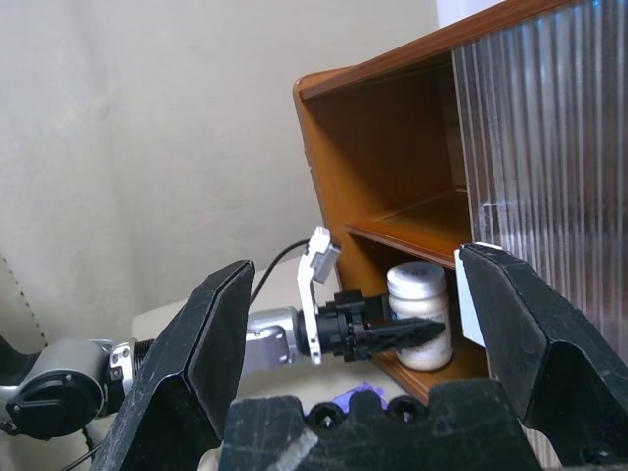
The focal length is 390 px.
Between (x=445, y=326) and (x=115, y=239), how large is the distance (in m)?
0.68

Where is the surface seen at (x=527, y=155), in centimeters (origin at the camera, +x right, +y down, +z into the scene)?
(11.2, -4.2, 20.2)

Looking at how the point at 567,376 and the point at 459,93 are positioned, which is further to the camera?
the point at 459,93

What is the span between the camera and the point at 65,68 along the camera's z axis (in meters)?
0.70

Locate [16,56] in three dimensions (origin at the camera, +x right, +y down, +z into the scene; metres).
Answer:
(-0.530, -0.319, 0.671)

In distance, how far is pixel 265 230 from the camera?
877mm

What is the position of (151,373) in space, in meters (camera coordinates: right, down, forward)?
(-0.029, 0.024, 0.067)

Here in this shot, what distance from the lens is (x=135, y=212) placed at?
0.78 meters

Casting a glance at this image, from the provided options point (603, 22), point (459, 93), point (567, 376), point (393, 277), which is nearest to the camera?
point (567, 376)

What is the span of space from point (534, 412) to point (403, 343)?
287 mm

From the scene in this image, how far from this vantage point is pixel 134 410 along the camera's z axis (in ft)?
0.20

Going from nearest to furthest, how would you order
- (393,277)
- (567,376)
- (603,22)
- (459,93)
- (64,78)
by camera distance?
(567,376) < (603,22) < (459,93) < (393,277) < (64,78)

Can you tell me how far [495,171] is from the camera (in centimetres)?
22.1

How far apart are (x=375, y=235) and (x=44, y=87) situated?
2.289 ft

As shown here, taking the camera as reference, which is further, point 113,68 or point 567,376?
point 113,68

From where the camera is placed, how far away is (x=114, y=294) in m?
0.80

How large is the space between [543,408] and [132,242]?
83.6 cm

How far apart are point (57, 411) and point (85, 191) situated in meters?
0.56

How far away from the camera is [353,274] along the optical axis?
44.3 cm

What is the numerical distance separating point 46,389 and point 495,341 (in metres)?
0.34

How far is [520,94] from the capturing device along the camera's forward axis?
0.20 meters

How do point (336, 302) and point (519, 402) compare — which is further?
point (336, 302)

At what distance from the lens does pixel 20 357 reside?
325 millimetres
